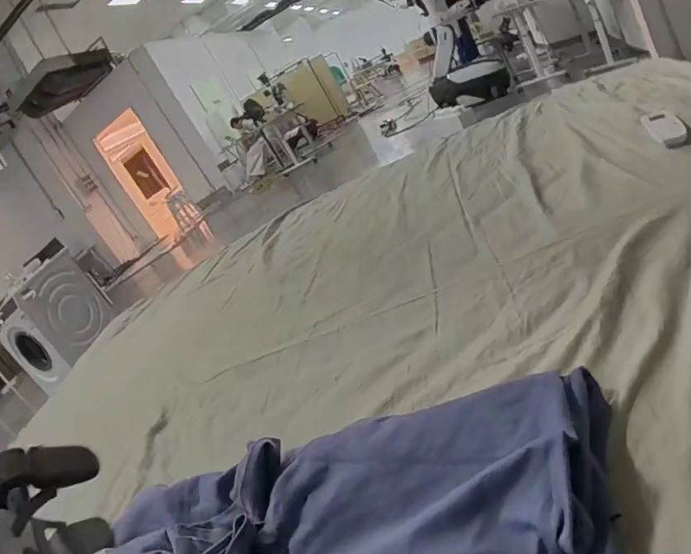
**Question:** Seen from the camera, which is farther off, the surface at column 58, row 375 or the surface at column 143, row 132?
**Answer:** the surface at column 143, row 132

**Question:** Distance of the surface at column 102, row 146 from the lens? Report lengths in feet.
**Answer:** 23.8 ft

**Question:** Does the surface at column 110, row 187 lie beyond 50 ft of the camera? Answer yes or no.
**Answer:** no

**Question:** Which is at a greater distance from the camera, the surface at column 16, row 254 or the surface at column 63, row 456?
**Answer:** the surface at column 16, row 254

